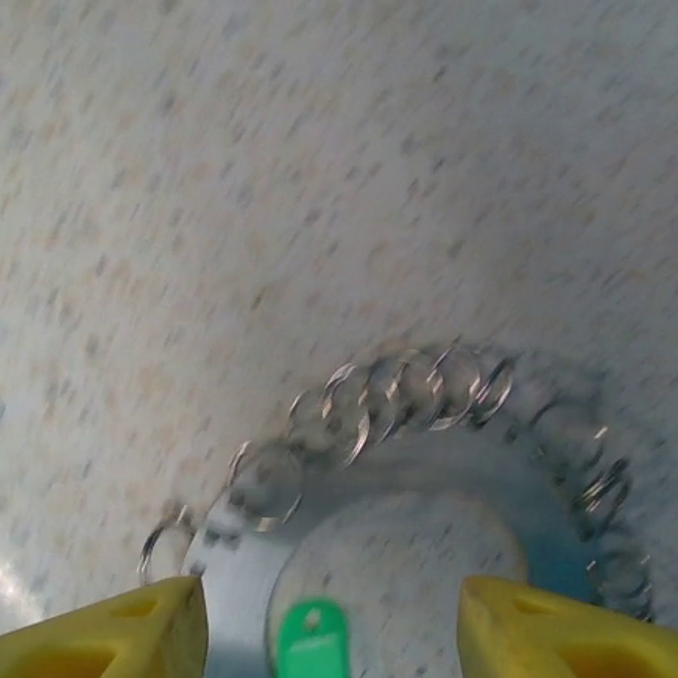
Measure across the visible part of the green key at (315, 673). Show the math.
Actual size ≈ 2.2 cm
Edge pixels: (278, 673), (348, 673)
Apparent size = 348 - 278 = 70 px
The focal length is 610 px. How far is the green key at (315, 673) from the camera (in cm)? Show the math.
Distance = focal length · actual size / apparent size = 610 · 2.2 / 70 = 19.2 cm
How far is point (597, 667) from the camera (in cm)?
7.2
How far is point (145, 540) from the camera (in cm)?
16.6
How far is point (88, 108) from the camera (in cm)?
14.9
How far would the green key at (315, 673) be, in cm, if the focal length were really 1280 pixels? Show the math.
Distance = focal length · actual size / apparent size = 1280 · 2.2 / 70 = 40.2 cm
